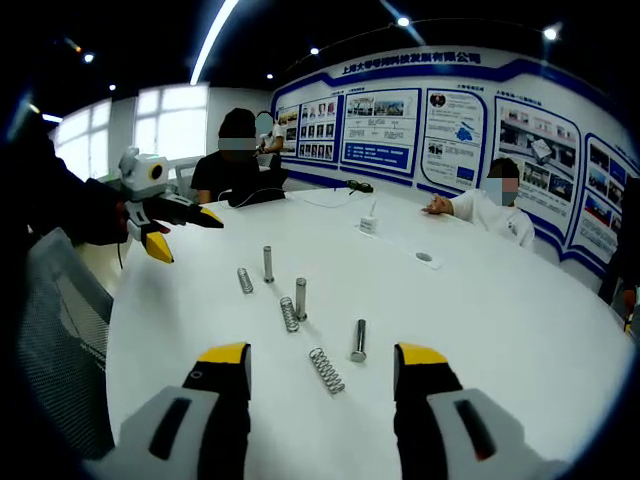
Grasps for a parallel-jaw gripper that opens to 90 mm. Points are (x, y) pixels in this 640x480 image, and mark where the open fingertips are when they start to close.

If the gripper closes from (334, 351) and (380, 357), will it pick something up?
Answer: Yes

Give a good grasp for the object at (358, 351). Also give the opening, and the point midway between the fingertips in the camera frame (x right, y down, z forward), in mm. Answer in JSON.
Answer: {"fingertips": [[346, 339], [372, 342]], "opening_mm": 31, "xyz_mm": [42, 108, 222]}

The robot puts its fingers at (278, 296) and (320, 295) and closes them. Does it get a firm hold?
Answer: Yes

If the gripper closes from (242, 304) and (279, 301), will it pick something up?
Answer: No

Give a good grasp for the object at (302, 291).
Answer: [[276, 308], [310, 287]]

